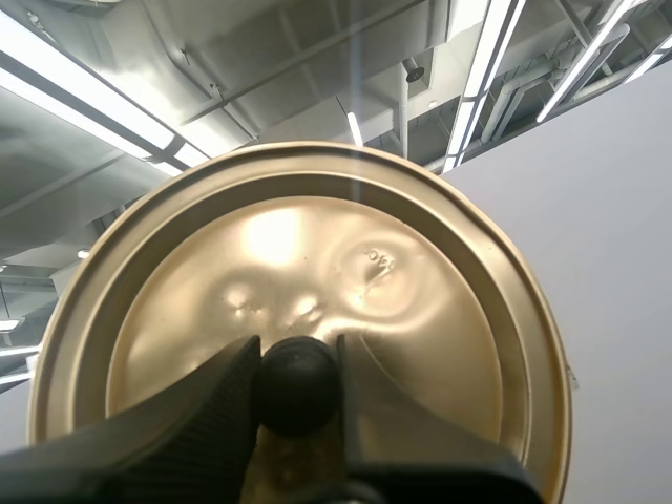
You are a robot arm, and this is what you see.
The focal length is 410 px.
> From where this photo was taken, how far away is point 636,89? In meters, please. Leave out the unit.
0.52
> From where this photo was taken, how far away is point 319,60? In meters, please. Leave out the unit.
2.01
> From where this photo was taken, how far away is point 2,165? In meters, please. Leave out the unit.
1.90
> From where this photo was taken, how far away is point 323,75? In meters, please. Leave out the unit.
2.11
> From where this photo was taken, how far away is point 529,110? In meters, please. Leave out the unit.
3.41
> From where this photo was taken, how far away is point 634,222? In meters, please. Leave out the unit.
0.46
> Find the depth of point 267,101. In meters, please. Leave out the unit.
2.14
